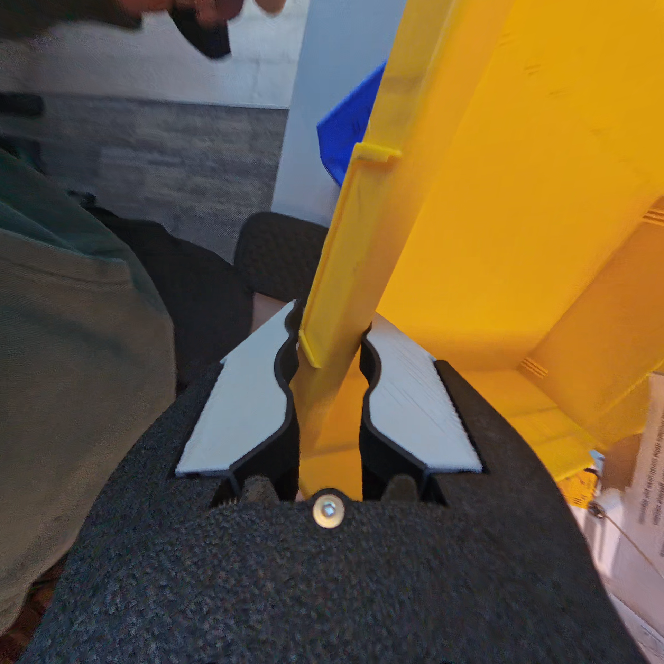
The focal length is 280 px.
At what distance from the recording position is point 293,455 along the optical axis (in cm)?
7.4

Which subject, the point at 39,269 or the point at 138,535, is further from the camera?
the point at 39,269

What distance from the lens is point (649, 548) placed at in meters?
0.207

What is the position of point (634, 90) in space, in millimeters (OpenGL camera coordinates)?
(151, 120, -139)

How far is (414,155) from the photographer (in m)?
0.077

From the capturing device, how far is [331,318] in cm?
10.7

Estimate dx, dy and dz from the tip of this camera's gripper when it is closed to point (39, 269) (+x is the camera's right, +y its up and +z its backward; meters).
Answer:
(-0.196, 0.027, -0.034)

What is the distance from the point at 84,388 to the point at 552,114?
0.354m

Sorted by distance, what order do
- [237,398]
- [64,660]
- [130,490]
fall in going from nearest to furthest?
1. [64,660]
2. [130,490]
3. [237,398]

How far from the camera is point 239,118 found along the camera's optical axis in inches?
46.13

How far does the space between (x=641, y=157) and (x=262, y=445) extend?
0.943 feet

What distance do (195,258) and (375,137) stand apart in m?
0.366

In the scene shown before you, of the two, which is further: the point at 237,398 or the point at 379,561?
the point at 237,398

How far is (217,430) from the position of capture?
71 millimetres

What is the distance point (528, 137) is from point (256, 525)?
0.208 m

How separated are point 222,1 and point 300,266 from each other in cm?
27.6

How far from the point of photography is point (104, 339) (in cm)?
23.1

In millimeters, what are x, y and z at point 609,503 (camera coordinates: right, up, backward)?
(225, -139, -226)

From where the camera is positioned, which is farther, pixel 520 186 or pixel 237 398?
pixel 520 186

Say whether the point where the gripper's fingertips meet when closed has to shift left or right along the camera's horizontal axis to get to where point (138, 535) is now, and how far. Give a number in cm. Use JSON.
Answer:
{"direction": "left", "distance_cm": 3.6}

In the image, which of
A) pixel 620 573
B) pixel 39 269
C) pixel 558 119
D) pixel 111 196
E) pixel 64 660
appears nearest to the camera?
pixel 64 660

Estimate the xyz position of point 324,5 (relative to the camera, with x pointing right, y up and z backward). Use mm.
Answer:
(-10, 477, -406)

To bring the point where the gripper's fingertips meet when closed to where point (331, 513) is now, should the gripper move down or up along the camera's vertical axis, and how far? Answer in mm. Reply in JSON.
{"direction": "down", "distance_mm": 49}

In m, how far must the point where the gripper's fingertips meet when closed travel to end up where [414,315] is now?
0.070

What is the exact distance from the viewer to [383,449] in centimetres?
7.0

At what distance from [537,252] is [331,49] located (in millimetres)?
437

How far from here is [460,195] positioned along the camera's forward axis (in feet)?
0.505
